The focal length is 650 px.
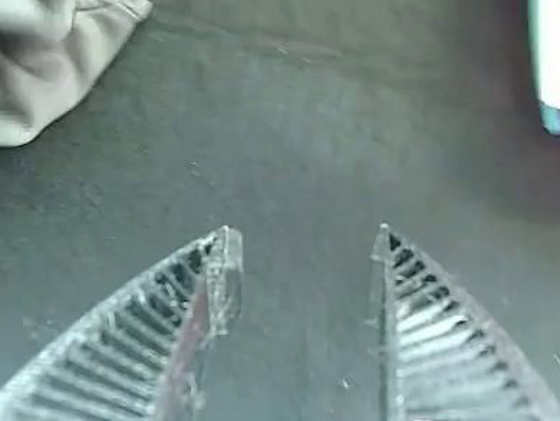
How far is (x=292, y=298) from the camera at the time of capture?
259 mm

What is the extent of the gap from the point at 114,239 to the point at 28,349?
5.2cm

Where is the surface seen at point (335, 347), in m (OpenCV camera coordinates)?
(0.022, 0.053, 0.260)

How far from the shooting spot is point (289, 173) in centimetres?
26.1

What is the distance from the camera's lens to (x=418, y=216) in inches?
10.36

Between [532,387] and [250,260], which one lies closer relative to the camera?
[532,387]

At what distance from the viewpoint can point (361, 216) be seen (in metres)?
0.262

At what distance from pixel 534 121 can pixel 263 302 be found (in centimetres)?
13.4

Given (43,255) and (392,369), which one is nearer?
(392,369)

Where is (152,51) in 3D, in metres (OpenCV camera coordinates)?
(-0.052, -0.065, 0.259)

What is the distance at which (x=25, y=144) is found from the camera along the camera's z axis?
0.256m

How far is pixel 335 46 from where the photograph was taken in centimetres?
26.3

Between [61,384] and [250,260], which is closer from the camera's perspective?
[61,384]

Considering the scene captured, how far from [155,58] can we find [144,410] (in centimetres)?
19.3

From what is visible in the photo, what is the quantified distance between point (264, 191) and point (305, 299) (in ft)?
0.149

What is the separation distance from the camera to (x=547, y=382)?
264 mm

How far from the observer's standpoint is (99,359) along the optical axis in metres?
0.098

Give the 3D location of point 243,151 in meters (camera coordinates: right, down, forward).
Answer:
(-0.015, -0.024, 0.260)

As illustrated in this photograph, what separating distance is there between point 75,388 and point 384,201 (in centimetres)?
18.5

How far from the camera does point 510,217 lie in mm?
265

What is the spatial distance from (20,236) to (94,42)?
8.1cm
